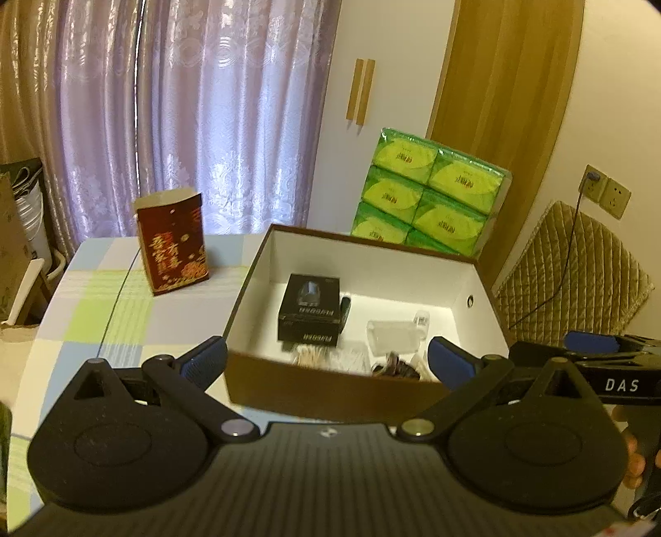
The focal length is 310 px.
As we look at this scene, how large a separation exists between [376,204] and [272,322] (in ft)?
1.062

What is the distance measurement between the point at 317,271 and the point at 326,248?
0.047 meters

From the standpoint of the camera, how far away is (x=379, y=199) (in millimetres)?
615

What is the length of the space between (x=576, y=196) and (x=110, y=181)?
1.812 metres

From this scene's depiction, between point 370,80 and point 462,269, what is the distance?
0.676 meters

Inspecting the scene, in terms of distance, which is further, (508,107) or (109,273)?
(508,107)

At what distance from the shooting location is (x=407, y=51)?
2.067ft

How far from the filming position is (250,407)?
0.335 metres

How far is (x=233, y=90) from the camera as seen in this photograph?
1118 mm

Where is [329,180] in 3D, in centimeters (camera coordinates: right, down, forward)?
(-0.8, -34.5, 123.4)

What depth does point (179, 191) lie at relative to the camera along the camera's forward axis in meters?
0.415

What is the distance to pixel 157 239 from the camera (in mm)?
387

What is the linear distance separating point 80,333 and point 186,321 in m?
0.186

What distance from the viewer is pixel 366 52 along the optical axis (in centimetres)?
82.9

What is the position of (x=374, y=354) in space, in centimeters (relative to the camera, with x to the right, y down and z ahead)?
(6.2, 13.1, 43.4)

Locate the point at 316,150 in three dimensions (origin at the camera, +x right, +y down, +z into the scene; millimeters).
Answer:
(-70, -527, 1356)

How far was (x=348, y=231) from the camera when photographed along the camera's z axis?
113.4 centimetres

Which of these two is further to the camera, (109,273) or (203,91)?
(203,91)

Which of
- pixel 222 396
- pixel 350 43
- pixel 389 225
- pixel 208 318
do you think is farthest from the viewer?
pixel 350 43

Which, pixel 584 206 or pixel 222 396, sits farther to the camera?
pixel 584 206

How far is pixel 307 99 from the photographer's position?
1.211m

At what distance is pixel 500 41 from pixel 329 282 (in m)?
0.681

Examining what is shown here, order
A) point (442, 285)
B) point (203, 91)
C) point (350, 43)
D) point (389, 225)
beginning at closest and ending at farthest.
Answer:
point (442, 285) → point (389, 225) → point (350, 43) → point (203, 91)
